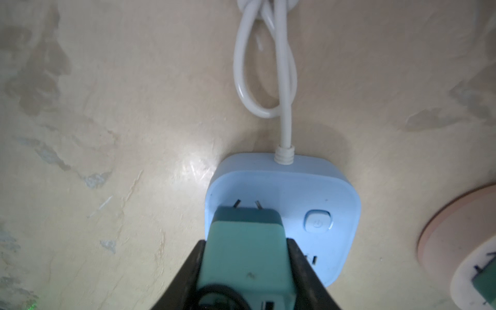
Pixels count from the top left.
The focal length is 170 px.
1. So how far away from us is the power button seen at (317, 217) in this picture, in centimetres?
Around 10.6 centimetres
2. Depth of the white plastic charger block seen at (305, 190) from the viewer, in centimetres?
Around 10.1 centimetres
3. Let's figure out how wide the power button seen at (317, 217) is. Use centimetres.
Around 1.7 centimetres
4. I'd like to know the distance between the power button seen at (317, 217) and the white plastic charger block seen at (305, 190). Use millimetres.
Around 20 millimetres
